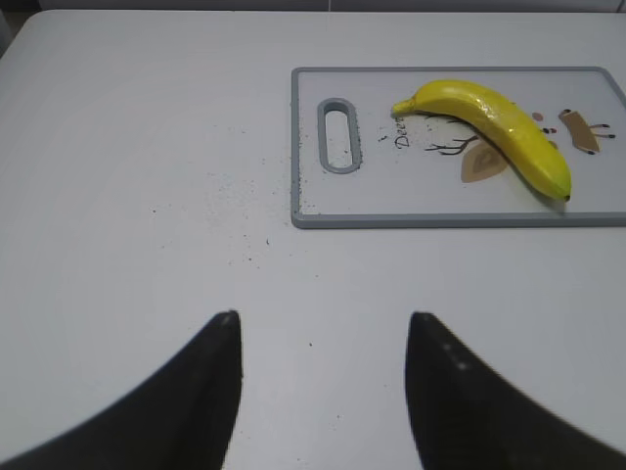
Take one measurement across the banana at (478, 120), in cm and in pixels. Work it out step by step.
True size ≈ 16.2 cm
Edge pixels: (420, 89), (568, 169)
Apparent size = √((568 − 420)² + (169 − 89)²) = 168 px
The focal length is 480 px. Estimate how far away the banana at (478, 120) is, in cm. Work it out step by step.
Depth = focal length × true size / apparent size = 480 × 16.2 / 168 = 46.3 cm
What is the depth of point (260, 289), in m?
0.38
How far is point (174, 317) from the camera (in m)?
0.37
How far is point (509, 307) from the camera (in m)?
0.37
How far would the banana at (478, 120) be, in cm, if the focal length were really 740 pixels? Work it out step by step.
Depth = focal length × true size / apparent size = 740 × 16.2 / 168 = 71.4 cm
